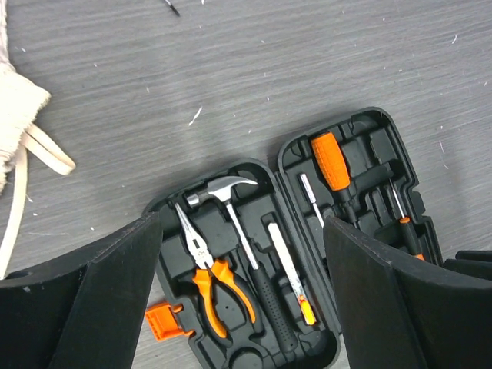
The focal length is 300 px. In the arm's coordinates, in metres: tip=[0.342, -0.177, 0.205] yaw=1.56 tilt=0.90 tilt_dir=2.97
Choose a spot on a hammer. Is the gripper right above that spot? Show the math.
Hammer: pixel (217, 188)
Going straight down, the gripper lands at: (212, 201)
Gap right in the picture ≈ 0.006 m
Gap up in the picture ≈ 0.013 m
Picture right, in the arm's axes = (cos(yaw), sin(yaw)) = (cos(1.56), sin(1.56)) = (0.011, 1.000)
Picture up, in the arm's axes = (-sin(yaw), cos(yaw)) = (-1.000, 0.011)
Move = gap right × picture right + gap up × picture up = 0.006 × (0.011, 1.000) + 0.013 × (-1.000, 0.011) = (-0.013, 0.006) m
New position = tip + move = (0.342, -0.177) + (-0.013, 0.006) = (0.329, -0.171) m
Distance to move = √((-0.013)² + 0.006²) = 0.014 m
Lined up (within 0.02 m)? 0.014 < 0.02, so yes
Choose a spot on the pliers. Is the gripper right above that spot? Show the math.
Pliers: pixel (195, 242)
Going straight down, the gripper lands at: (212, 201)
Gap right in the picture ≈ -0.017 m
Gap up in the picture ≈ -0.042 m
Picture right, in the arm's axes = (cos(yaw), sin(yaw)) = (cos(1.56), sin(1.56)) = (0.011, 1.000)
Picture up, in the arm's axes = (-sin(yaw), cos(yaw)) = (-1.000, 0.011)
Move = gap right × picture right + gap up × picture up = -0.017 × (0.011, 1.000) + (-0.042) × (-1.000, 0.011) = (0.042, -0.017) m
New position = tip + move = (0.342, -0.177) + (0.042, -0.017) = (0.384, -0.194) m
Distance to move = √(0.042² + (-0.017)²) = 0.045 m
Lined up (within 0.02 m)? 0.045 ≥ 0.02, so no
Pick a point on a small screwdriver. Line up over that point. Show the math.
Small screwdriver: pixel (410, 237)
Going straight down, the gripper lands at: (212, 201)
Gap right in the picture ≈ 0.234 m
Gap up in the picture ≈ -0.043 m
Picture right, in the arm's axes = (cos(yaw), sin(yaw)) = (cos(1.56), sin(1.56)) = (0.011, 1.000)
Picture up, in the arm's axes = (-sin(yaw), cos(yaw)) = (-1.000, 0.011)
Move = gap right × picture right + gap up × picture up = 0.234 × (0.011, 1.000) + (-0.043) × (-1.000, 0.011) = (0.046, 0.234) m
New position = tip + move = (0.342, -0.177) + (0.046, 0.234) = (0.388, 0.057) m
Distance to move = √(0.046² + 0.234²) = 0.238 m
Lined up before moving (within 0.02 m)? 0.238 ≥ 0.02, so no
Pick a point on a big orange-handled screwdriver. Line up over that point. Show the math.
Big orange-handled screwdriver: pixel (328, 155)
Going straight down, the gripper lands at: (212, 201)
Gap right in the picture ≈ 0.123 m
Gap up in the picture ≈ 0.049 m
Picture right, in the arm's axes = (cos(yaw), sin(yaw)) = (cos(1.56), sin(1.56)) = (0.011, 1.000)
Picture up, in the arm's axes = (-sin(yaw), cos(yaw)) = (-1.000, 0.011)
Move = gap right × picture right + gap up × picture up = 0.123 × (0.011, 1.000) + 0.049 × (-1.000, 0.011) = (-0.048, 0.124) m
New position = tip + move = (0.342, -0.177) + (-0.048, 0.124) = (0.294, -0.053) m
Distance to move = √((-0.048)² + 0.124²) = 0.133 m
Lined up before moving (within 0.02 m)? 0.133 ≥ 0.02, so no
